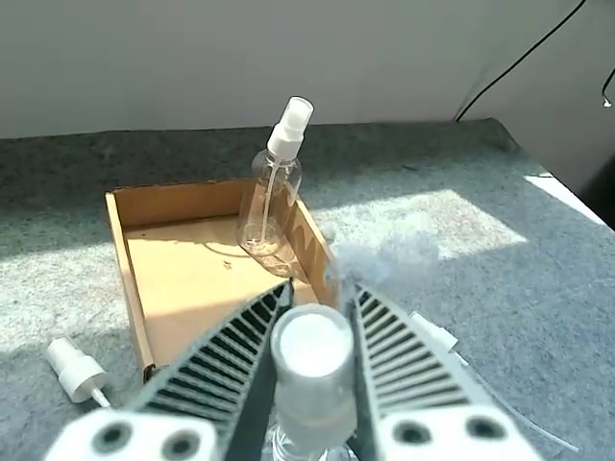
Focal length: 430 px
- Given the point at (514,443) and the point at (559,366), return the one closer to the camera.
- Pretty sure it's the point at (514,443).
- For my depth test, please say which of the point at (606,177) and the point at (252,200) is the farther object.
- That would be the point at (606,177).
- Which would the camera see as farther away: the point at (438,436) or the point at (508,41)?
- The point at (508,41) is further away.
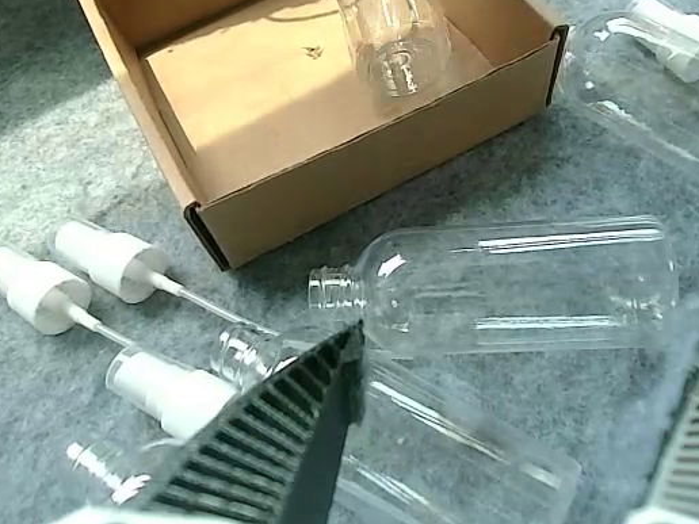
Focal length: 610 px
- Given the point at (431,267) and the point at (645,367), return the one closer to the camera.
- Pretty sure it's the point at (645,367).
- For my depth test, please say which of the point at (64,465) and the point at (11,318) is the farther object.
- That would be the point at (11,318).
- Which would the camera see as farther away: the point at (654,107) or the point at (384,469)?
- The point at (654,107) is further away.
